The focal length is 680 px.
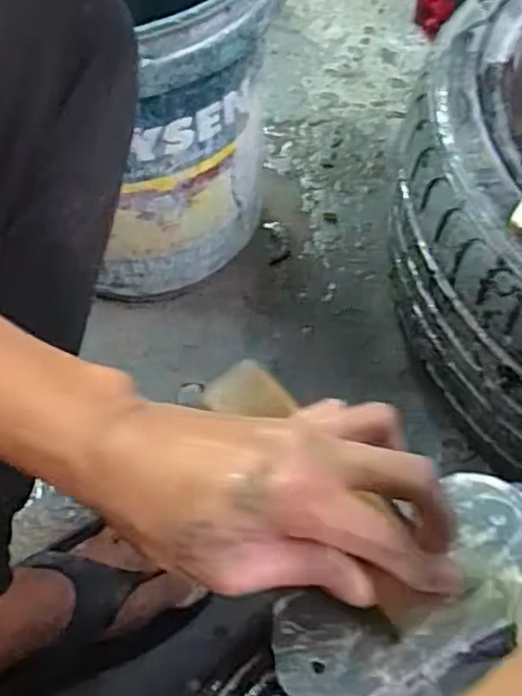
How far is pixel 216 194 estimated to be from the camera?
0.630 meters

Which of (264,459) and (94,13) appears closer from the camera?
(264,459)

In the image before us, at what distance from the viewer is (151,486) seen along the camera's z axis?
10.42 inches

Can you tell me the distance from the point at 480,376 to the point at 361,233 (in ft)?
0.972

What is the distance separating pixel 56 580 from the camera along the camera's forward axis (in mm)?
488

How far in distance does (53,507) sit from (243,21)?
434 millimetres

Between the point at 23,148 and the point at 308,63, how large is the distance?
0.672m

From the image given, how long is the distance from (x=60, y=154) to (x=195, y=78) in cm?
15.9

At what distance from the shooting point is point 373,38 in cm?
97.3

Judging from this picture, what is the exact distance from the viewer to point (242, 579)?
0.913ft

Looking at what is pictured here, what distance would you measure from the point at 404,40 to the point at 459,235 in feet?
2.012

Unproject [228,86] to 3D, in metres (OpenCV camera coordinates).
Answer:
(-0.026, -0.207, 0.537)

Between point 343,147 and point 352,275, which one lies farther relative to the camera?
point 343,147

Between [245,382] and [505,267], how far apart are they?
0.681ft

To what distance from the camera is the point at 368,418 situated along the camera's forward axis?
305mm

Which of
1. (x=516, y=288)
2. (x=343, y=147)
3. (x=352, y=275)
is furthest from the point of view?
(x=343, y=147)

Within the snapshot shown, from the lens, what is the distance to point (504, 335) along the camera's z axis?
0.471 m

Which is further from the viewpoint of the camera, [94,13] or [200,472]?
[94,13]

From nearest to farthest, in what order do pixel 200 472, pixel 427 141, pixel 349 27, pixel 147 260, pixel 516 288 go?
pixel 200 472 → pixel 516 288 → pixel 427 141 → pixel 147 260 → pixel 349 27

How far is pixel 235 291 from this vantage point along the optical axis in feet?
2.430

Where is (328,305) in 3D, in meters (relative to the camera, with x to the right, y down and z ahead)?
(0.071, -0.045, 0.720)

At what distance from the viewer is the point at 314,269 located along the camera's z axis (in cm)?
74.8

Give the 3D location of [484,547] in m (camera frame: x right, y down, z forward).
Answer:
(0.105, 0.094, 0.323)
